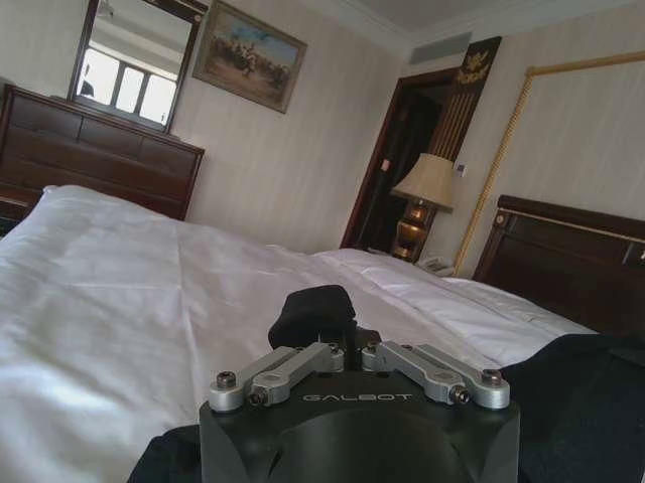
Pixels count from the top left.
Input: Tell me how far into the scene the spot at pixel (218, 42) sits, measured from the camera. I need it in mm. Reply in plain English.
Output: It's 3086 millimeters away.
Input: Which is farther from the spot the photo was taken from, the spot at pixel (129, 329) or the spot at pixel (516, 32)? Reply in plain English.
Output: The spot at pixel (516, 32) is further away.
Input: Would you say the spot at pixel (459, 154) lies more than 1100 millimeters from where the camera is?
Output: yes
